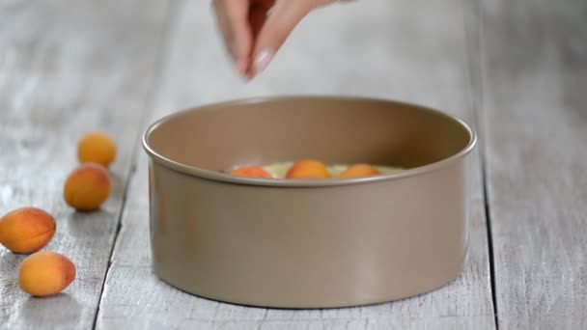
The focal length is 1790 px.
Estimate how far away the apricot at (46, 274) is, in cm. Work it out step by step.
Edge pixels: (17, 274), (76, 274)
Actual size ≈ 3.8 cm
Size in the image = 76 - 17 = 59 px
Depth = focal length * actual size / size in the image = 1790 * 3.8 / 59 = 115.3 cm
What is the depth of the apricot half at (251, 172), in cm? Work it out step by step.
Edge pixels: (230, 172), (271, 174)
Actual size ≈ 2.8 cm
Size in the image = sqrt((271 - 230)^2 + (174 - 172)^2) = 41 px
Depth = focal length * actual size / size in the image = 1790 * 2.8 / 41 = 122.2 cm
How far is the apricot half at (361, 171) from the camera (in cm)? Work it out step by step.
Edge pixels: (340, 174), (378, 171)
Actual size ≈ 2.8 cm
Size in the image = sqrt((378 - 340)^2 + (174 - 171)^2) = 38 px
Depth = focal length * actual size / size in the image = 1790 * 2.8 / 38 = 131.9 cm
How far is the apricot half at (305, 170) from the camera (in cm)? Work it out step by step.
Edge pixels: (286, 174), (329, 174)
Actual size ≈ 3.1 cm
Size in the image = 329 - 286 = 43 px
Depth = focal length * actual size / size in the image = 1790 * 3.1 / 43 = 129.0 cm
